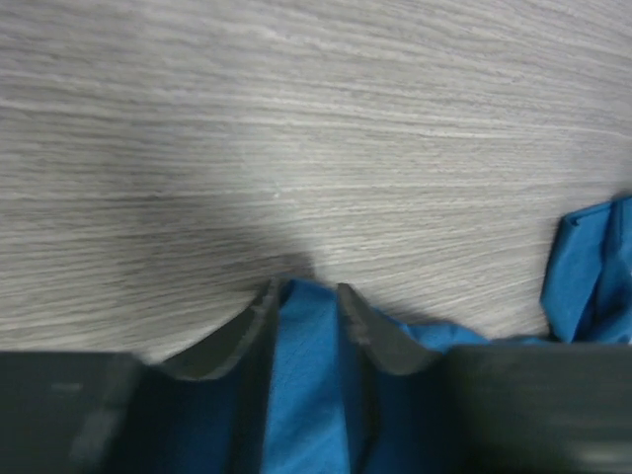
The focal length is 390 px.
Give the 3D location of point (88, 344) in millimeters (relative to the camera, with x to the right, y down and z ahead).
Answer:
(-73, 34, 123)

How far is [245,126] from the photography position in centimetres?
12.7

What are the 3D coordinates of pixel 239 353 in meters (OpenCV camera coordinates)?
(-0.016, 0.023, 0.079)

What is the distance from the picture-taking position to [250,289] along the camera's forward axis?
148 mm

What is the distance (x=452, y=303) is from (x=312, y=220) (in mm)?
113

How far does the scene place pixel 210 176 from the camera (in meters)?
0.126

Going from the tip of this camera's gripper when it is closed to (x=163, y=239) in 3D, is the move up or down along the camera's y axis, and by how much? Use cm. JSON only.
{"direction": "up", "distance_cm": 1.8}

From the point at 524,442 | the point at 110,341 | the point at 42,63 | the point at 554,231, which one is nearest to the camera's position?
the point at 524,442

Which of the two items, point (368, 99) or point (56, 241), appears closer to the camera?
point (56, 241)

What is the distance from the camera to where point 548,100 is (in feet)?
0.676

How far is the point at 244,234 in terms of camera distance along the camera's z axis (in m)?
0.139

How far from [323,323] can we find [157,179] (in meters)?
0.089

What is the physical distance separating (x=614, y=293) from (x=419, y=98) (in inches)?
9.52

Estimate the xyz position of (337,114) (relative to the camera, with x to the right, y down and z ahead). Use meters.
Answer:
(0.007, -0.046, 0.143)

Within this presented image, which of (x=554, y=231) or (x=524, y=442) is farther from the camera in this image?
(x=554, y=231)

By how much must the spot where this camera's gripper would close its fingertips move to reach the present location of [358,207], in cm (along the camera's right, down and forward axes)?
(2.1, -3.1, 1.3)

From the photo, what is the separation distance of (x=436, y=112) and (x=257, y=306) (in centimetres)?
11.6

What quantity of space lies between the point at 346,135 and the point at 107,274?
0.096m

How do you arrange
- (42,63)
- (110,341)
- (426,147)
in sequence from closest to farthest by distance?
(42,63), (110,341), (426,147)

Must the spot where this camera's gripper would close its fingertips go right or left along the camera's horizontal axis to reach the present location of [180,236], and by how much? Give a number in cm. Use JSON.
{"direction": "left", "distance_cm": 4.2}

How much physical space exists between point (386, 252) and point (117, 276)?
0.112 meters

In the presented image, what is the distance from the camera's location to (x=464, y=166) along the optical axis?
0.188m

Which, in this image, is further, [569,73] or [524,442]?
[569,73]

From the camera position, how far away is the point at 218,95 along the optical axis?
0.392 feet

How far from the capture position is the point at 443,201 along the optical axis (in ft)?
0.620

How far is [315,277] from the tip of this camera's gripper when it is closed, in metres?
0.014

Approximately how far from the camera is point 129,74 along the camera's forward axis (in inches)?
4.17
